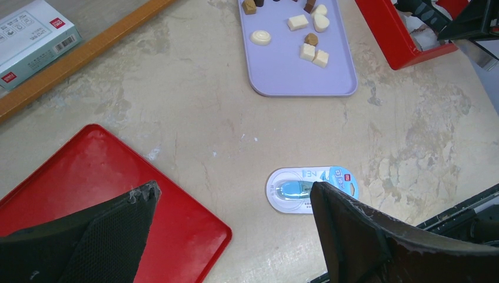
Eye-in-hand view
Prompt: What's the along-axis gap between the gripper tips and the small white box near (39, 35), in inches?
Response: about 8.8 inches

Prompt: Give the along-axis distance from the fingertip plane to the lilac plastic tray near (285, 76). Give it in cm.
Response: about 31.4 centimeters

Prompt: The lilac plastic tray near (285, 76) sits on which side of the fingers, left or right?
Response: right

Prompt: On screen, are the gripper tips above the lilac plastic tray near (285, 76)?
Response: no

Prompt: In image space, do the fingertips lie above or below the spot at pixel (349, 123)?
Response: below

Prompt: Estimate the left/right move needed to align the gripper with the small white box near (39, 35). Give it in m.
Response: 0.255 meters left

